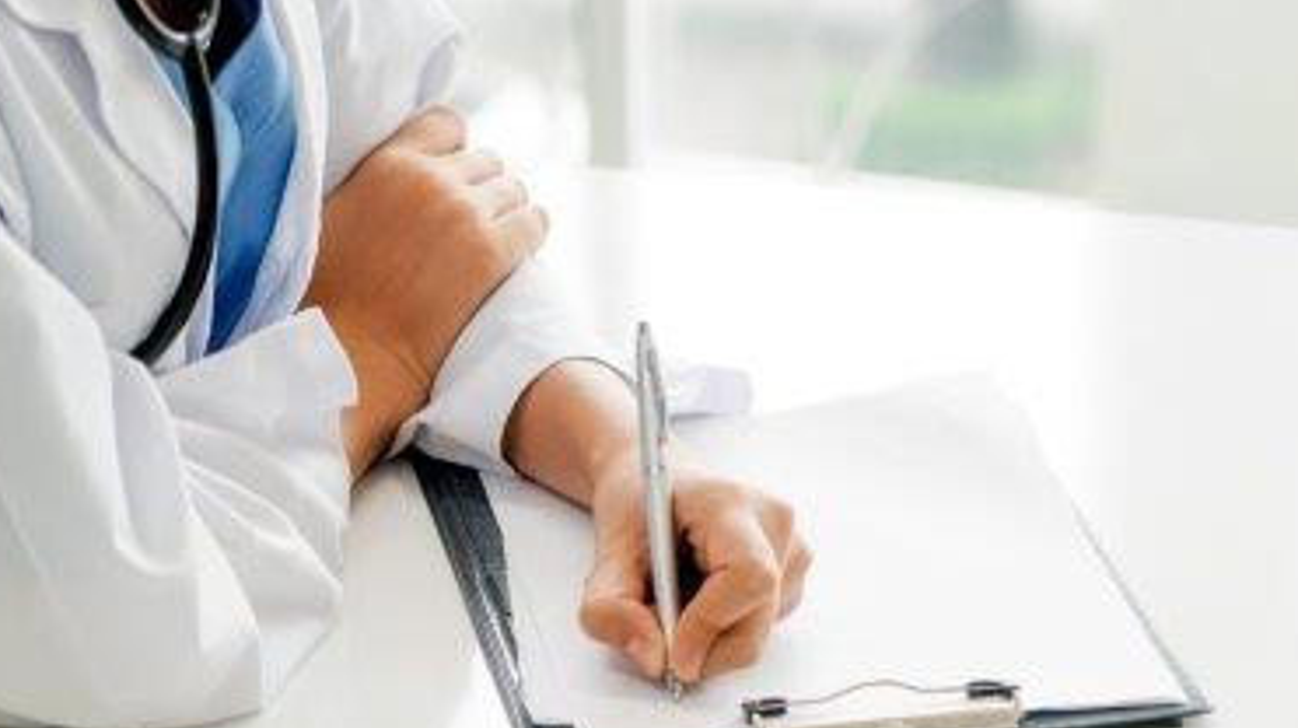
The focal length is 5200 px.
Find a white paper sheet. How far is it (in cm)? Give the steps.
Position in the image: (876, 582)
Edge pixels: (519, 603), (1093, 547)
Apparent span = √((1093 − 519)² + (603 − 547)²) = 577 px
Physical span ≈ 21.1 cm
Distance = focal length × physical span ÷ apparent span = 5200 × 21.1 ÷ 577 = 190.2 cm
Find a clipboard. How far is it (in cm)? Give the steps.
Position in the image: (760, 712)
Edge pixels: (467, 614), (1208, 712)
Apparent span = √((1208 − 467)² + (712 − 614)²) = 747 px
Physical span ≈ 25.7 cm
Distance = focal length × physical span ÷ apparent span = 5200 × 25.7 ÷ 747 = 178.9 cm
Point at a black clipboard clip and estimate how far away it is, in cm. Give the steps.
Position in the image: (883, 715)
Edge pixels: (746, 726), (1023, 705)
Apparent span = √((1023 − 746)² + (726 − 705)²) = 278 px
Physical span ≈ 9.5 cm
Distance = focal length × physical span ÷ apparent span = 5200 × 9.5 ÷ 278 = 177.7 cm
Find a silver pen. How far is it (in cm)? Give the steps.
Position in the image: (659, 498)
Edge pixels: (645, 323), (673, 698)
Apparent span = √((673 − 645)² + (698 − 323)²) = 376 px
Physical span ≈ 13.3 cm
Distance = focal length × physical span ÷ apparent span = 5200 × 13.3 ÷ 376 = 183.9 cm
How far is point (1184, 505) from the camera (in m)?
1.971
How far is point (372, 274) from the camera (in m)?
2.082
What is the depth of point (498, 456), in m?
2.018
